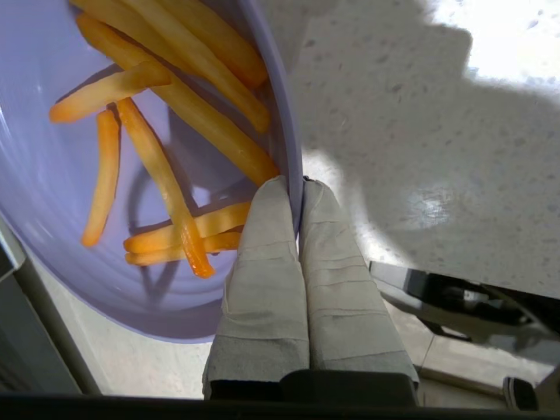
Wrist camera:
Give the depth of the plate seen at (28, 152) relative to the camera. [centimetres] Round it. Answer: About 19 cm
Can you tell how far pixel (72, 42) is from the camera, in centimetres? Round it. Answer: About 17 cm
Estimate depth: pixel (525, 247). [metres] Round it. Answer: About 0.19 m
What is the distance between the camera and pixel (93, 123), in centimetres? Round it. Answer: About 18 cm
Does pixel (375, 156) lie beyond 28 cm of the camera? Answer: No
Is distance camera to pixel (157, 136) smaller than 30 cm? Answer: Yes
